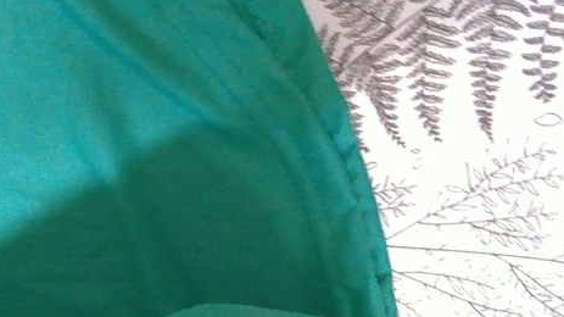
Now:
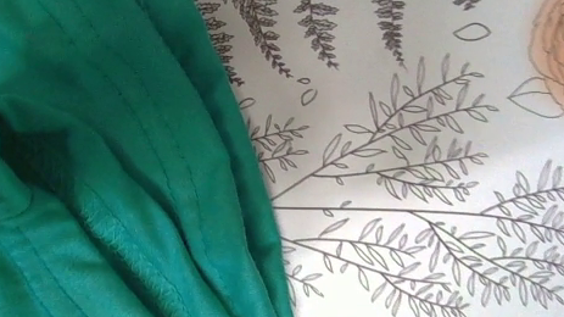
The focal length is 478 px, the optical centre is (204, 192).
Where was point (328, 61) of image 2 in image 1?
[435, 137]
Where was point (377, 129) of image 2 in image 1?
[470, 190]
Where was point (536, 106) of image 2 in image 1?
out of view
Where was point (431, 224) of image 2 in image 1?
[511, 266]
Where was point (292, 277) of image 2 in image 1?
[398, 301]
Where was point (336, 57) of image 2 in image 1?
[441, 134]
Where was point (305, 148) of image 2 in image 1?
[413, 201]
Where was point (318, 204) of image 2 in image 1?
[421, 245]
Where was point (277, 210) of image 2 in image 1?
[390, 248]
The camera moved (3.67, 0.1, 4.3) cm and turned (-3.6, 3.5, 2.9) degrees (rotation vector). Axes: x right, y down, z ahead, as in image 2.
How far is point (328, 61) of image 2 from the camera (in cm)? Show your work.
In image 1: (435, 137)
Lens distortion: small
With the camera's turn undone = (435, 137) rotated by (3.6, -3.5, -2.9) degrees = (398, 97)
Shift in x = 398 - 328 = 70 px
Pixels from centre = 398 - 204 = 194 px
Depth = (focal length * move right - pixels from centre * move ahead) / shift = (478 * 3.67 - 194 * 4.3) / 70 = (1754.26 - 834.2) / 70 = 920.06 / 70 = 13.1 cm
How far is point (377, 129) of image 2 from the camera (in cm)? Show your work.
In image 1: (470, 190)
Lens distortion: small
With the camera's turn undone = (470, 190) rotated by (3.6, -3.5, -2.9) degrees = (433, 148)
Shift in x = 433 - 377 = 56 px
Pixels from centre = 433 - 204 = 229 px
Depth = (focal length * move right - pixels from centre * move ahead) / shift = (478 * 3.67 - 229 * 4.3) / 56 = (1754.26 - 984.7) / 56 = 769.56 / 56 = 13.7 cm
